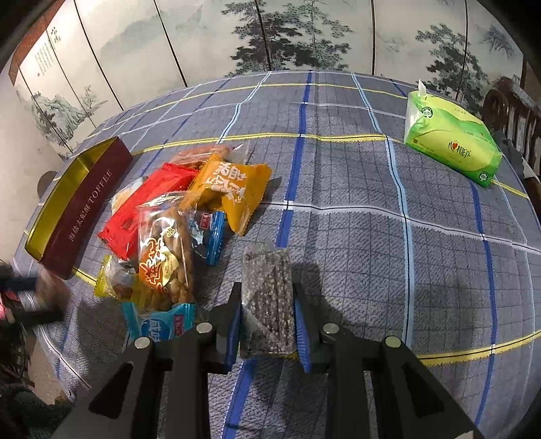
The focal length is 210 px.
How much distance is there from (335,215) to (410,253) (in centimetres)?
6.9

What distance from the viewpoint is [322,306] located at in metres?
0.126

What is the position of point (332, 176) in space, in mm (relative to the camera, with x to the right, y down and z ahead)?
(62, -54, 182)

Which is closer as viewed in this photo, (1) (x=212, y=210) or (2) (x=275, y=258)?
(2) (x=275, y=258)

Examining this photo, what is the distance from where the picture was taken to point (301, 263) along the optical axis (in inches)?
5.68

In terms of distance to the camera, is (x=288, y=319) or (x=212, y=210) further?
(x=212, y=210)

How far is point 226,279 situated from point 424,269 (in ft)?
0.496

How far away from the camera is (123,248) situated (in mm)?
146

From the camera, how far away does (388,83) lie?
0.324m

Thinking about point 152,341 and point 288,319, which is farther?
point 288,319

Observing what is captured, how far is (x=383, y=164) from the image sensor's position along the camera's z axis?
18.5 cm

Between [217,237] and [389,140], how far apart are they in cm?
20.5

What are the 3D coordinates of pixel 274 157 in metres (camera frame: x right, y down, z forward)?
(0.008, -0.081, 0.211)

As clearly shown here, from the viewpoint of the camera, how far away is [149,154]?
27.5 cm

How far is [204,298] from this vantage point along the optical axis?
0.466 feet

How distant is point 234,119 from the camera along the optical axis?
0.277 meters

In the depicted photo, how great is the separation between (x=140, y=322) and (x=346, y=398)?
12.4 centimetres

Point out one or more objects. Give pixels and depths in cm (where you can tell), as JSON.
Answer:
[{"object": "small blue packet", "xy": [209, 236], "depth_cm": 15.8}, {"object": "grey cloth", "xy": [355, 189], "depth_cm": 16.9}, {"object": "red packet", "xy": [135, 216]}, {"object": "green tissue pack", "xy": [453, 149]}, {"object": "orange packet", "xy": [233, 189], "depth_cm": 15.2}, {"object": "open toffee box", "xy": [88, 199], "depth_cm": 21.0}]
